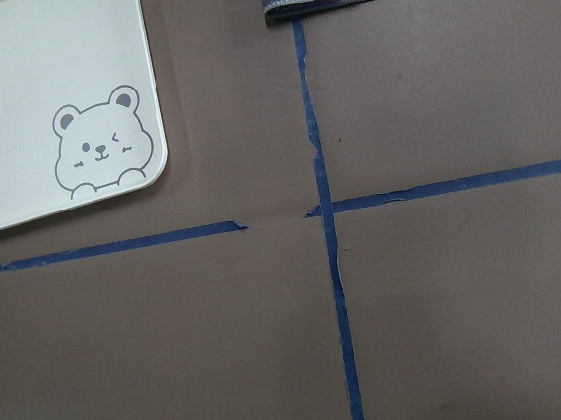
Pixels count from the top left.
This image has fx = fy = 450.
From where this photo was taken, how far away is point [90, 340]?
Point [90, 340] sits about 44.7 centimetres away.
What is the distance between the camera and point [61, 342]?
Approximately 45.6 centimetres.
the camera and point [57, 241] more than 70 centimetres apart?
no
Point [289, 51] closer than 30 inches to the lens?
yes
